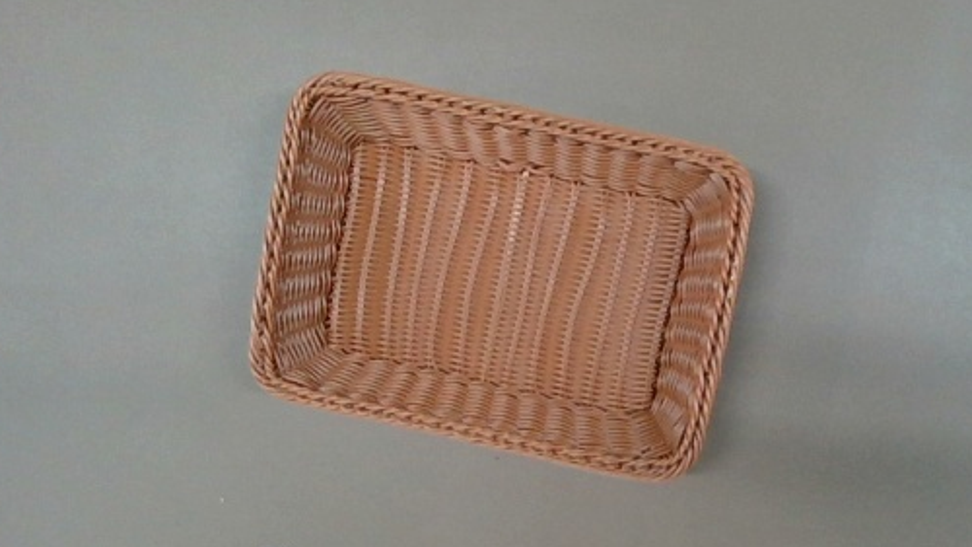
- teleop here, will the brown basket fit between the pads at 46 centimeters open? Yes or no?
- yes
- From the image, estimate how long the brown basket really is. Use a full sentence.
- The longest measurement of the brown basket is around 34.4 centimeters.
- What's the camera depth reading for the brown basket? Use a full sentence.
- From the viewpoint of this photo, the brown basket is 60.7 centimeters away.
